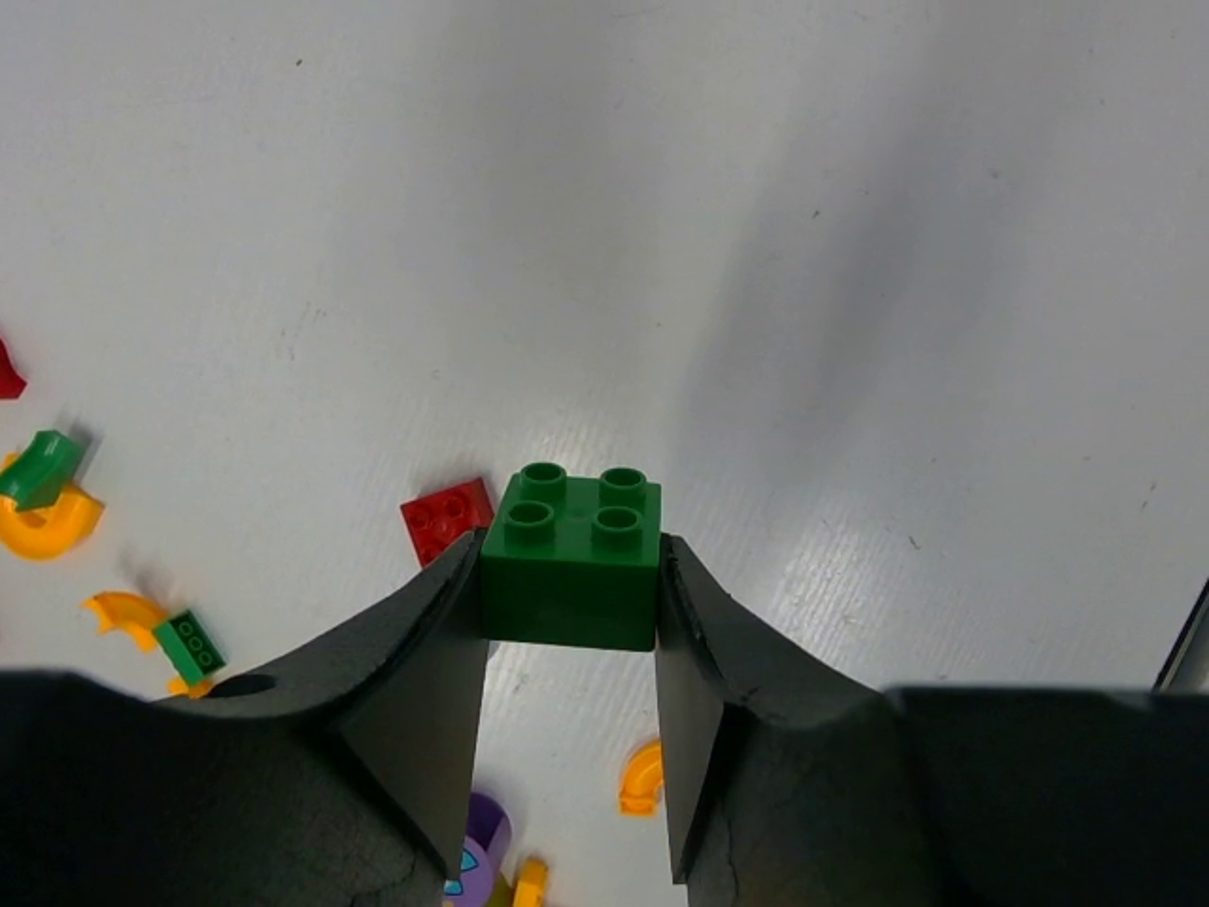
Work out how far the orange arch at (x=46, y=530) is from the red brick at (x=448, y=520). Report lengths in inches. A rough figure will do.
~8 in
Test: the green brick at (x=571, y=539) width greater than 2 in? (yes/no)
no
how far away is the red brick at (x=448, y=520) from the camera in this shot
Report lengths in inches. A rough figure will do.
Roughly 12 in.
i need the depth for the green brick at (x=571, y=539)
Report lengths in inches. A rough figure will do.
Depth: 5 in.
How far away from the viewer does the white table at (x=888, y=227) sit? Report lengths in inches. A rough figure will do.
Roughly 11 in.
